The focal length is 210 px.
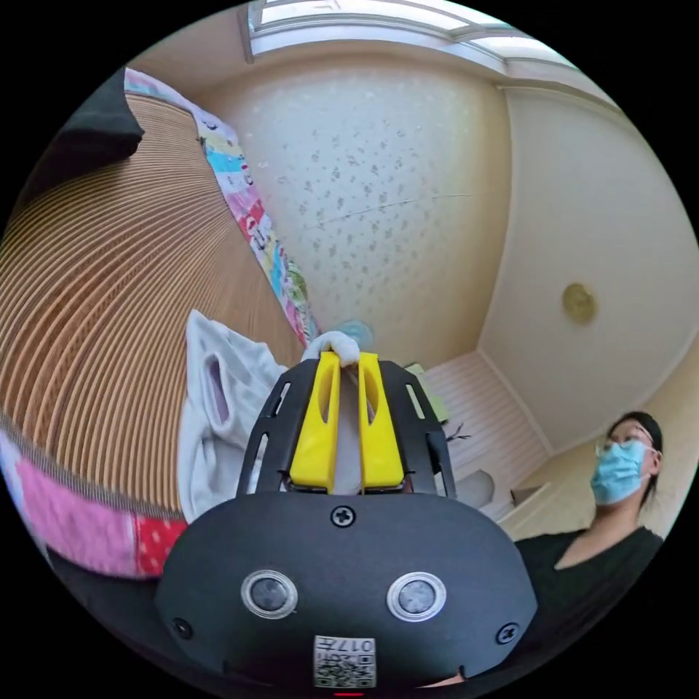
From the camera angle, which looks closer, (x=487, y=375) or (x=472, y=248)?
(x=472, y=248)

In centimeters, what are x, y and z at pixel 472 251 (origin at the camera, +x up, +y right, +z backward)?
(105.8, 120.8, -170.5)

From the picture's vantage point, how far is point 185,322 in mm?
226

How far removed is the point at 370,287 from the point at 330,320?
1.499 ft

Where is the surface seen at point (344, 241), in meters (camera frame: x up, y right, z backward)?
(0.844, -0.066, -1.368)

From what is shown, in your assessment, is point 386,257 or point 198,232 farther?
point 386,257

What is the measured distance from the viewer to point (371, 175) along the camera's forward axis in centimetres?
105.2

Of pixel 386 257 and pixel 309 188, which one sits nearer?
pixel 309 188

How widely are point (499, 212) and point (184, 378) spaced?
8.336 feet

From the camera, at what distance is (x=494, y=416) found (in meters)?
2.332

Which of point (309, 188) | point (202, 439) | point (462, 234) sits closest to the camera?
point (202, 439)

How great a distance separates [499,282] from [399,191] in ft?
5.743

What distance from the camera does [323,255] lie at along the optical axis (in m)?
1.399

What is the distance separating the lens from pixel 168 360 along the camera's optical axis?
0.178 meters

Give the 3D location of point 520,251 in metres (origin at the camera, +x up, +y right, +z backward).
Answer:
(1.129, 1.806, -1.588)

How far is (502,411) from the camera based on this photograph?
234.2 cm

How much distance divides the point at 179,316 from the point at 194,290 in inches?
2.98

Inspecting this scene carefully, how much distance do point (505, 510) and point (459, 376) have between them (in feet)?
6.409

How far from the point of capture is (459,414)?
2.454m

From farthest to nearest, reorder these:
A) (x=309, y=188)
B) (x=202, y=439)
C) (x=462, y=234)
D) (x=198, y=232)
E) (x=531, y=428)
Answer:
(x=531, y=428), (x=462, y=234), (x=309, y=188), (x=198, y=232), (x=202, y=439)

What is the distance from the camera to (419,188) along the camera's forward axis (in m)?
1.174

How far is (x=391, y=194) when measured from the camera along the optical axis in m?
1.182

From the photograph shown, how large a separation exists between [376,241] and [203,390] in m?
1.580
